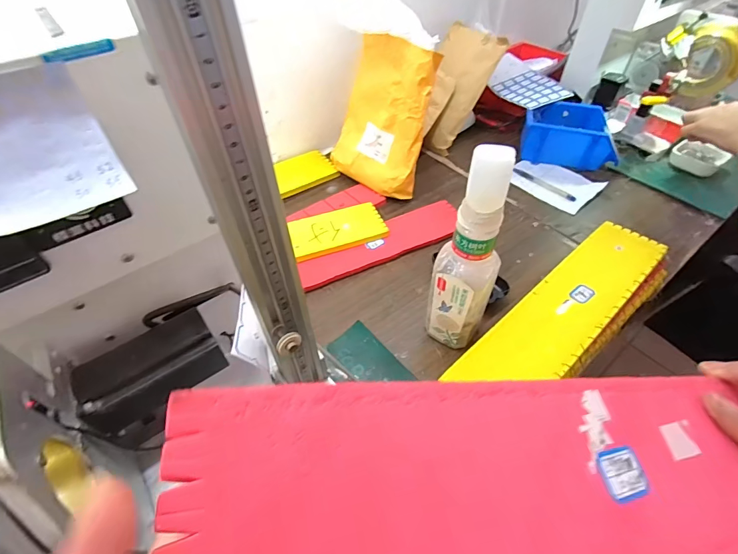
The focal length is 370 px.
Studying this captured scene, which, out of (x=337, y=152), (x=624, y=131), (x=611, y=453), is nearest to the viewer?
(x=611, y=453)

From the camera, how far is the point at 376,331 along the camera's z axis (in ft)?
1.590

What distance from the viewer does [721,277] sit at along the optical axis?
0.645 metres

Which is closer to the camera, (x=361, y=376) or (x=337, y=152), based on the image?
(x=361, y=376)

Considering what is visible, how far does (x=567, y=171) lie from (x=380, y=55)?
0.405 meters

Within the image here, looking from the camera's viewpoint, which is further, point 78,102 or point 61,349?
point 61,349

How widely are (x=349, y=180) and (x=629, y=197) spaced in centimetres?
50.3

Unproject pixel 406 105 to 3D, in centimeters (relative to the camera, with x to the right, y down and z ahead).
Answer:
(5.6, -25.7, 56.2)

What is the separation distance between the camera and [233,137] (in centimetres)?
19.5

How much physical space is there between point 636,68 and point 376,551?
1.036 meters

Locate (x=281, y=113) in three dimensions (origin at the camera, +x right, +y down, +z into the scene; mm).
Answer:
(-156, -289, 663)

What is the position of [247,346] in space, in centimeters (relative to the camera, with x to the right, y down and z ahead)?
(-10.2, 5.8, 31.3)

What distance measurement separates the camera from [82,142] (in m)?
0.220

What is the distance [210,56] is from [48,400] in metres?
0.263

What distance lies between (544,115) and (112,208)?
761 mm

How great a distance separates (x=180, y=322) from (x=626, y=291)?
0.479 meters

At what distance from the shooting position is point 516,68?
2.629 feet

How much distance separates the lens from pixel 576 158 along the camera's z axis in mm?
703

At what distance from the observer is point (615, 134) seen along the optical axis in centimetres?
76.0

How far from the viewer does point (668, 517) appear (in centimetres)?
16.0

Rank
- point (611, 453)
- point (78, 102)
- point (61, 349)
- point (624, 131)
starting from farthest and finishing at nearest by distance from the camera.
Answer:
point (624, 131) > point (61, 349) > point (78, 102) > point (611, 453)

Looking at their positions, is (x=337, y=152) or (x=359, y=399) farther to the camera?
(x=337, y=152)

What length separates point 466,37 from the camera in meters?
0.684
